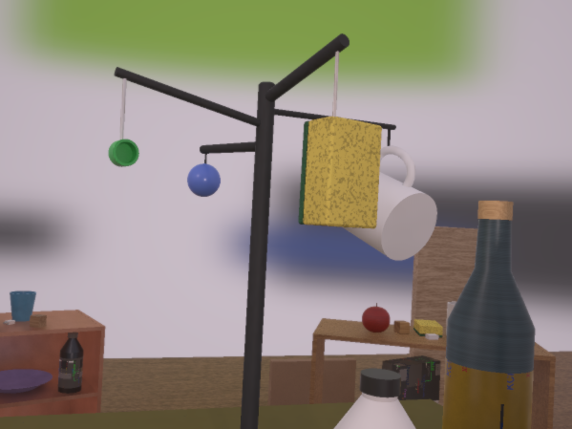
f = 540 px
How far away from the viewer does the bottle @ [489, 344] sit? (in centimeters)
48.5 cm
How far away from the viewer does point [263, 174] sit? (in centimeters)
53.6 cm
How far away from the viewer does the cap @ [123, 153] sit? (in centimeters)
45.9 cm
